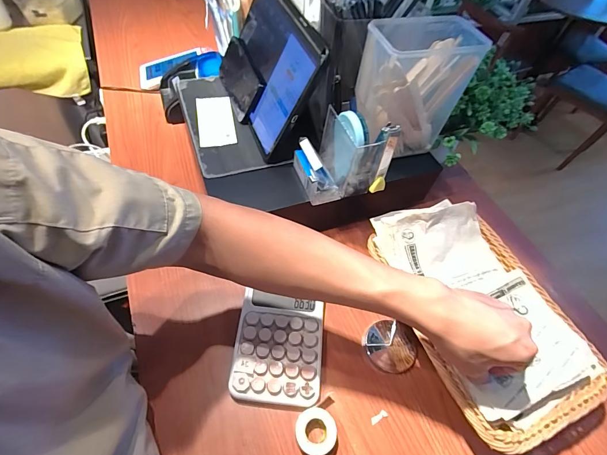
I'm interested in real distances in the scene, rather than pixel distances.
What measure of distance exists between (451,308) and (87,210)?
0.989 feet

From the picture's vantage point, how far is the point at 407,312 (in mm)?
295

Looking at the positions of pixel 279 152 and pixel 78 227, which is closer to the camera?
pixel 78 227

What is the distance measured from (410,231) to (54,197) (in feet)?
1.28

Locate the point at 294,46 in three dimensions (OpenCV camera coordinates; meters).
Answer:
(-0.012, -0.247, 0.444)

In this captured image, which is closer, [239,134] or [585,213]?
[239,134]

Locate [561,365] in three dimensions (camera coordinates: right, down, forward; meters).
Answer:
(0.292, 0.157, 0.377)

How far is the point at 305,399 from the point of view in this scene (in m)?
0.39

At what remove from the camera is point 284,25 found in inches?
18.22

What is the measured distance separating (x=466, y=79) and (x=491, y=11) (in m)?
2.42

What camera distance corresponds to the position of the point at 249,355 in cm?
40.1

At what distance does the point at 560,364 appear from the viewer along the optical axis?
0.38 metres

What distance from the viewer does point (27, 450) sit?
197 millimetres

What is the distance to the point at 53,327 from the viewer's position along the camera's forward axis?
8.59 inches

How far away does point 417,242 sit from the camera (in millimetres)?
450

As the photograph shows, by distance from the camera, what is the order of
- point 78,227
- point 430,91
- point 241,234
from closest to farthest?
point 78,227 → point 241,234 → point 430,91

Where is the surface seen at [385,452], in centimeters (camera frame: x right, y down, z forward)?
(9.5, 26.2, 38.1)

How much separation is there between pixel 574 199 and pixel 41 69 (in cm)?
265.5

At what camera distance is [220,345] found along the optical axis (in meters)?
0.43

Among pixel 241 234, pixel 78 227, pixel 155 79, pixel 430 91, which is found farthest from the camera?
pixel 155 79

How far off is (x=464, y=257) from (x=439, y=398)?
0.619 feet

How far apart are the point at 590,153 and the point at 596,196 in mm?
310

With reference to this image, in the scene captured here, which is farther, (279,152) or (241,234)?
(279,152)
